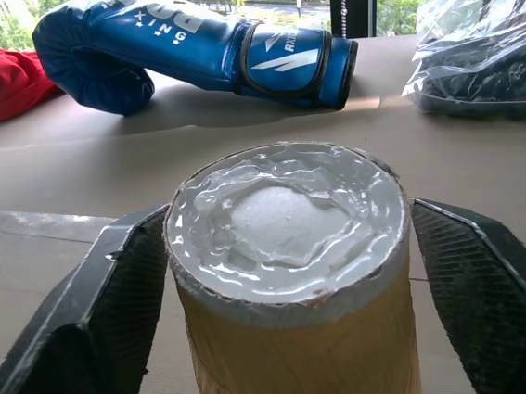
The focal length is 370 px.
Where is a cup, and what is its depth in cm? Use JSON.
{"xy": [289, 267], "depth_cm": 6.9}
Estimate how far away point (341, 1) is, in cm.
62.4
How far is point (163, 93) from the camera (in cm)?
40.6
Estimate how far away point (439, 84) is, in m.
0.26
